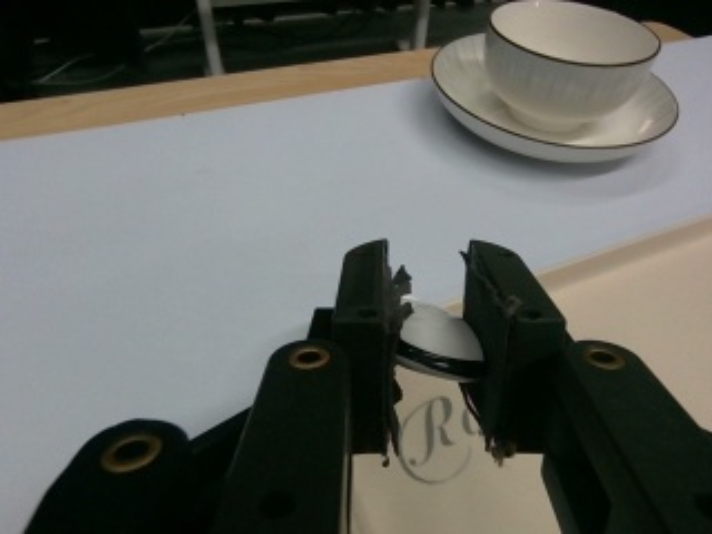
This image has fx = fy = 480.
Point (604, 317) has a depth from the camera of 23.5 cm.
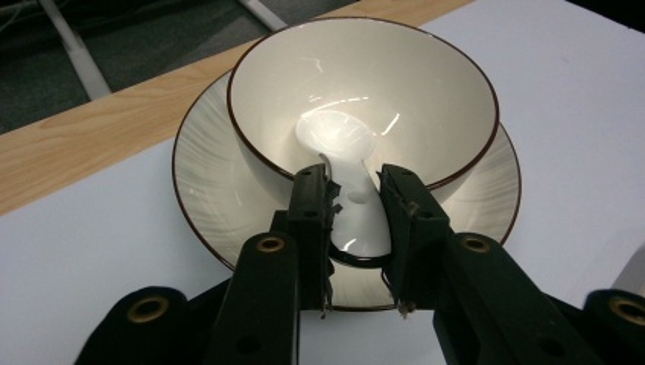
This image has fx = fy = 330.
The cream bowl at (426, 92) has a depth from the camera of 17.3 cm.
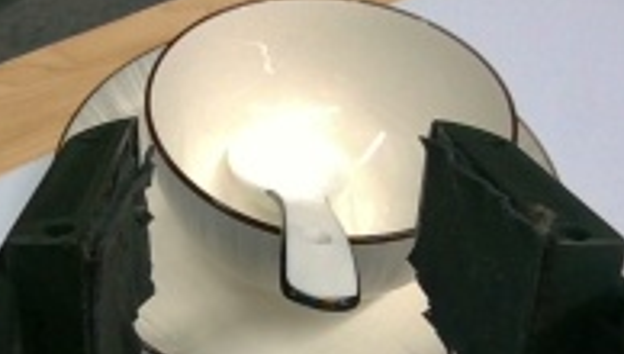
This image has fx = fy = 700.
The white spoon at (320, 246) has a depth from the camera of 16.0 cm.
